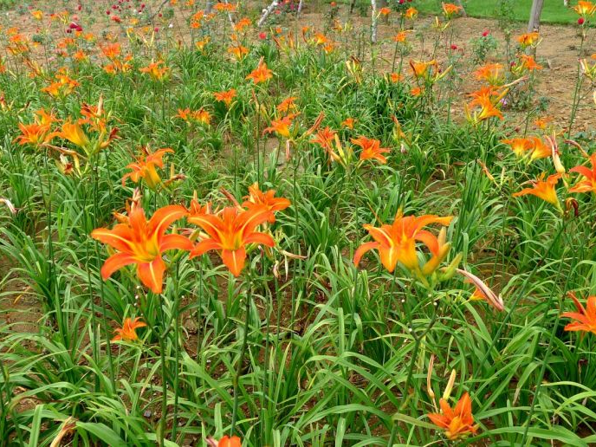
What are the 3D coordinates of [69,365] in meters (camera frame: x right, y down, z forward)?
(-0.97, 0.60, 2.21)

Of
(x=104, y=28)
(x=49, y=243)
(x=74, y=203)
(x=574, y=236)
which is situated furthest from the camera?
(x=104, y=28)

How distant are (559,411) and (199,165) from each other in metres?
3.19

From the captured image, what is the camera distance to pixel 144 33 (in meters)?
6.85

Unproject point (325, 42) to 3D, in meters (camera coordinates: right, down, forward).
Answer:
(0.30, -1.99, 5.66)

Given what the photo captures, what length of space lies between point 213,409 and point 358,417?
2.02 feet

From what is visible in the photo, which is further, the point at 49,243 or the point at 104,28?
the point at 104,28

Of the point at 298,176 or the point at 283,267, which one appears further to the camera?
the point at 298,176

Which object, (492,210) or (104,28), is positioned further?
(104,28)

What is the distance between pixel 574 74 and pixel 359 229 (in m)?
4.79

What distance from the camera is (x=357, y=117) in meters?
4.65

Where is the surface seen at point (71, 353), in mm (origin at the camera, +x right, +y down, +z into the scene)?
(-1023, 585, 2355)

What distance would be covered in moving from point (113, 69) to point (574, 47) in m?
6.23

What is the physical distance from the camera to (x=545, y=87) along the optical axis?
19.9 feet

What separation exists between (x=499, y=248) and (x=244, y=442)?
2.09 m

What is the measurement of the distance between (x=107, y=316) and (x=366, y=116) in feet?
9.46

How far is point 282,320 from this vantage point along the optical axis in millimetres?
2819

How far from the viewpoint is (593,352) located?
2.05 metres

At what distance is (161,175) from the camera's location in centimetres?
359

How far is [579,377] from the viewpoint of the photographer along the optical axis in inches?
85.6

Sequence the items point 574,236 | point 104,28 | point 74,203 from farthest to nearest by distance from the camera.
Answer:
1. point 104,28
2. point 74,203
3. point 574,236

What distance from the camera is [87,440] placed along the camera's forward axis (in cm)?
193

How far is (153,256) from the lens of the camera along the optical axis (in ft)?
4.10
